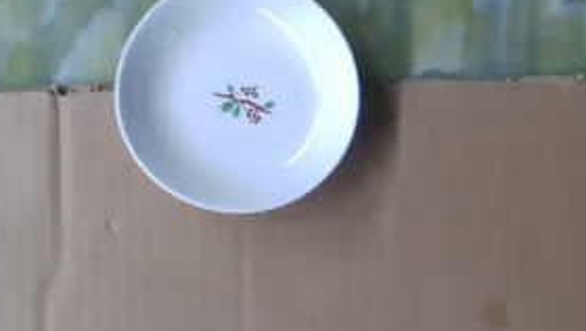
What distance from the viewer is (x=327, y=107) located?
407mm

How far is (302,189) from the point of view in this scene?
39.6 cm

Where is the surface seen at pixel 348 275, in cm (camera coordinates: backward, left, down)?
(-41.1, -2.4, 4.8)

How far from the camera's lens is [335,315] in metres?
0.410

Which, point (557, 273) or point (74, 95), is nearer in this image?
point (557, 273)

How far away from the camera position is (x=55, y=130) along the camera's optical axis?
42.8 cm

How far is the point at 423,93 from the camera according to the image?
41.3cm

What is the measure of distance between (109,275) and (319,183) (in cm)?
10.2

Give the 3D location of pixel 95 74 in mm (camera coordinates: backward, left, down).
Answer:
(-432, 85, -39)

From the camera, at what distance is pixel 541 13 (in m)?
0.414

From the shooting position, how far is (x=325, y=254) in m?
0.412

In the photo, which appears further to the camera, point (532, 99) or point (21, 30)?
point (21, 30)

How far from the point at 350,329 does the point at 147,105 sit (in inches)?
5.05

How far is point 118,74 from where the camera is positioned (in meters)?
0.406

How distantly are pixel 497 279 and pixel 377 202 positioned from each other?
2.45 inches

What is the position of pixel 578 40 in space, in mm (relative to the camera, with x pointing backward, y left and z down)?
(-411, -126, -56)

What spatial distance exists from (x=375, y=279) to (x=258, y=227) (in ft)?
0.184

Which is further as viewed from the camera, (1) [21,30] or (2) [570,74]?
(1) [21,30]

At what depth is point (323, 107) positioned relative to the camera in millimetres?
408

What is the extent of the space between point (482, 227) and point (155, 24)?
16.3 cm

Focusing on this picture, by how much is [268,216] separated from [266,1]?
92 mm
